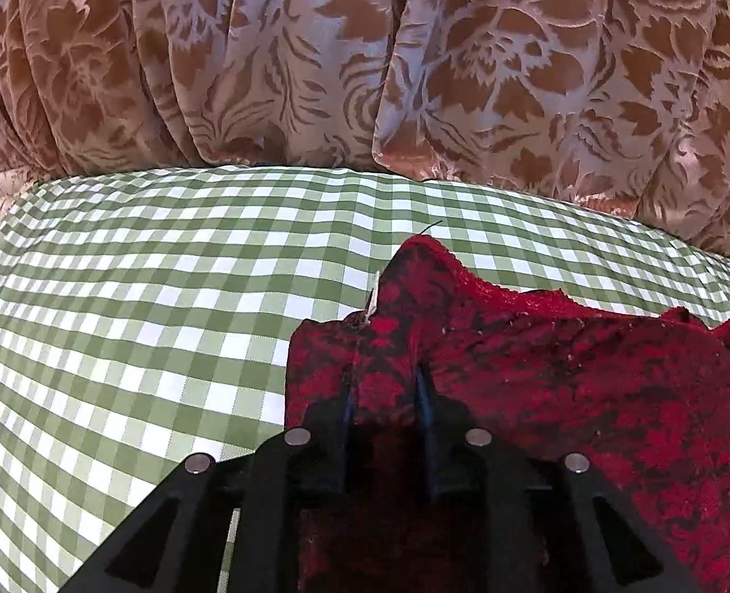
How far back from the lens is the surface at (x=479, y=225)? A rough figure will do.

25 cm

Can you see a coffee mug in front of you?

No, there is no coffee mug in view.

Could you estimate how far the spot at (x=140, y=313) is from the camera? A rough figure will do.

17 cm

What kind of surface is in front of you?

A green and white checkered cloth

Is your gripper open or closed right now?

My gripper looks partly open, with its two fingers apart on either side of a fold of fabric.

What's the depth to the surface at (x=529, y=463)? A rough figure will do.

7 cm

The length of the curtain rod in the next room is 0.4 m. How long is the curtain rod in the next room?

0.4 m

Tell me which of the surface at (x=261, y=206) and the surface at (x=364, y=266) sits nearer to the lens.

the surface at (x=364, y=266)

